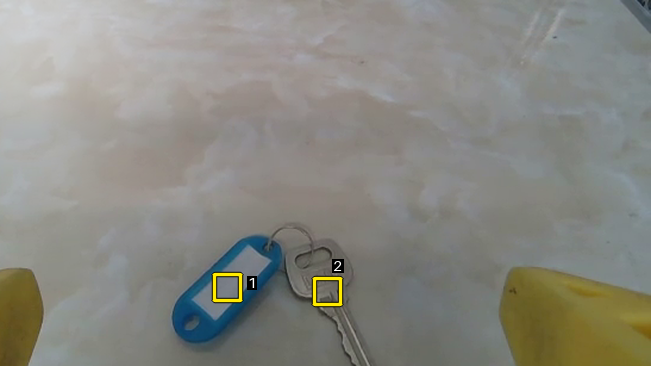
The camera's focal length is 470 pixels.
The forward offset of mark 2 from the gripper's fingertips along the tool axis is 6 cm.
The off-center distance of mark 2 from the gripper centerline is 2 cm to the right.
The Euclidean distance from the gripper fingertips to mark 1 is 8 cm.
